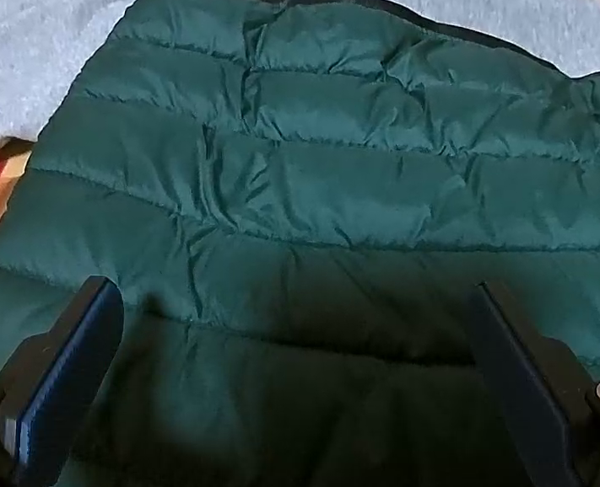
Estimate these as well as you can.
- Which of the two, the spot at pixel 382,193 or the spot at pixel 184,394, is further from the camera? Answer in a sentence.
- In this photo, of the spot at pixel 382,193 and the spot at pixel 184,394, the more distant one is the spot at pixel 382,193.
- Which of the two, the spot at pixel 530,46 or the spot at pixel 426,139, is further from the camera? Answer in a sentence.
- In this photo, of the spot at pixel 530,46 and the spot at pixel 426,139, the more distant one is the spot at pixel 530,46.
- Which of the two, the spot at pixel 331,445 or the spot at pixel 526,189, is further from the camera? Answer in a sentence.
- In this photo, of the spot at pixel 331,445 and the spot at pixel 526,189, the more distant one is the spot at pixel 526,189.
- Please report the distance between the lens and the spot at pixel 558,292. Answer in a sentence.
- Measured from the camera, the spot at pixel 558,292 is 138 millimetres away.
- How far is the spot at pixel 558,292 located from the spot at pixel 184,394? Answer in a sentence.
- A string stretched from the spot at pixel 558,292 to the spot at pixel 184,394 would measure 107 millimetres.
